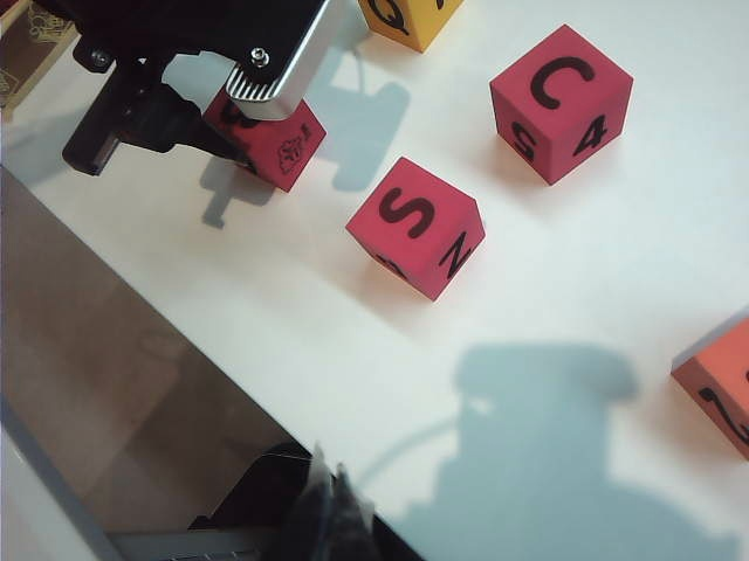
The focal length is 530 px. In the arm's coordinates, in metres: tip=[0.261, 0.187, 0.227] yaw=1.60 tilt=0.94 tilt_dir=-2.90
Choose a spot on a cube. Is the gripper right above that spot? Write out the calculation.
Cube: at (714, 376)
Spot straight below the gripper: (474, 483)
Offset right in the picture ~ 0.104 m
Offset up in the picture ~ 0.044 m
Picture right, in the arm's axes = (cos(yaw), sin(yaw)) = (cos(1.60), sin(1.60)) = (-0.029, 1.000)
Picture up, in the arm's axes = (-sin(yaw), cos(yaw)) = (-1.000, -0.029)
Move = offset right * picture right + offset up * picture up = 0.104 * (-0.029, 1.000) + 0.044 * (-1.000, -0.029) = (-0.047, 0.103) m
Target = tip + move = (0.261, 0.187) + (-0.047, 0.103) = (0.214, 0.290) m
Length of the move = sqrt((-0.047)**2 + 0.103**2) = 0.113 m
Lined up (within 0.02 m)? 0.113 >= 0.02, so no
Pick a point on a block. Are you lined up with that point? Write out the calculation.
Block: at (559, 99)
Spot straight below the gripper: (474, 483)
Offset right in the picture ~ 0.057 m
Offset up in the picture ~ 0.184 m
Picture right, in the arm's axes = (cos(yaw), sin(yaw)) = (cos(1.60), sin(1.60)) = (-0.029, 1.000)
Picture up, in the arm's axes = (-sin(yaw), cos(yaw)) = (-1.000, -0.029)
Move = offset right * picture right + offset up * picture up = 0.057 * (-0.029, 1.000) + 0.184 * (-1.000, -0.029) = (-0.186, 0.052) m
Target = tip + move = (0.261, 0.187) + (-0.186, 0.052) = (0.075, 0.239) m
Length of the move = sqrt((-0.186)**2 + 0.052**2) = 0.193 m
Lined up (within 0.02 m)? 0.193 >= 0.02, so no
